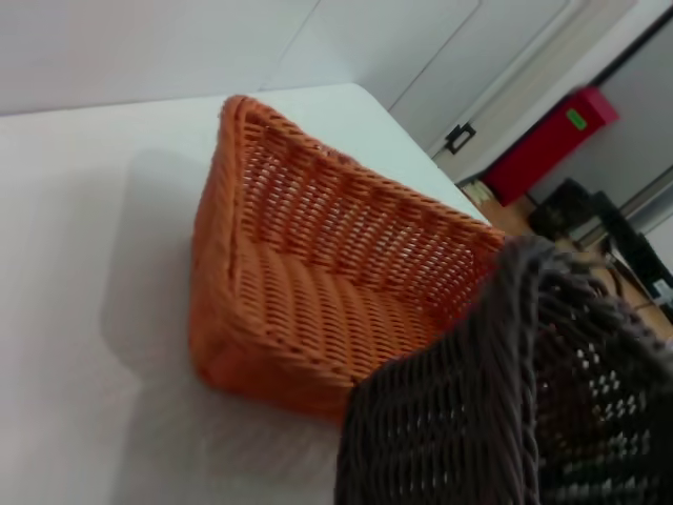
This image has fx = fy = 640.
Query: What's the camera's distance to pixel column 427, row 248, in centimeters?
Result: roughly 50.1 centimeters
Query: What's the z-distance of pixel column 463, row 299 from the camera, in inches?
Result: roughly 20.6 inches
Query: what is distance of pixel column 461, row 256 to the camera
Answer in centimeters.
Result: roughly 50.8 centimeters
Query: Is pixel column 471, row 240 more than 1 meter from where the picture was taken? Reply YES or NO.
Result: NO
